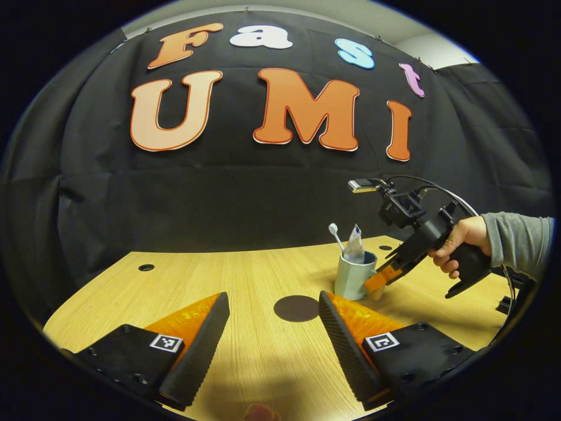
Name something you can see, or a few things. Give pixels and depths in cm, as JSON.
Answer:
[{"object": "cup", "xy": [354, 279], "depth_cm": 33.4}, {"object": "coaster", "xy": [296, 308], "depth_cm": 33.3}]

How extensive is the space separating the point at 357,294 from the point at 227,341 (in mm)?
284

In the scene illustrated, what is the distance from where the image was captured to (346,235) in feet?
2.351

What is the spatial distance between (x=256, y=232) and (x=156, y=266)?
355mm

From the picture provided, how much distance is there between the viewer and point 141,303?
0.270 meters

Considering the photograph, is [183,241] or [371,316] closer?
[371,316]

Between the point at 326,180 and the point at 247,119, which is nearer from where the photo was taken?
the point at 247,119

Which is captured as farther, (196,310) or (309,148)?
(309,148)

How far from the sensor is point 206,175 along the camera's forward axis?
52.1 centimetres

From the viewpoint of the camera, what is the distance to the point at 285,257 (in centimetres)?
59.1

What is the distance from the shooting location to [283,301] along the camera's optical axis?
0.356m

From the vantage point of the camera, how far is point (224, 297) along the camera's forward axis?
0.127 meters

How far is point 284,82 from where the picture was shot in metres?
0.468

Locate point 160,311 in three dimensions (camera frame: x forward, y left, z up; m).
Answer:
(0.263, 0.237, -0.226)

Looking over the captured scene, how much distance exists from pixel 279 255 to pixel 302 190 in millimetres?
257

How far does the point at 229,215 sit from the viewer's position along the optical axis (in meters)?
0.580

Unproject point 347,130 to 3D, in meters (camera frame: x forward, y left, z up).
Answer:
(0.576, -0.237, 0.319)

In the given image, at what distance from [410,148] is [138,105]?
3.538 feet
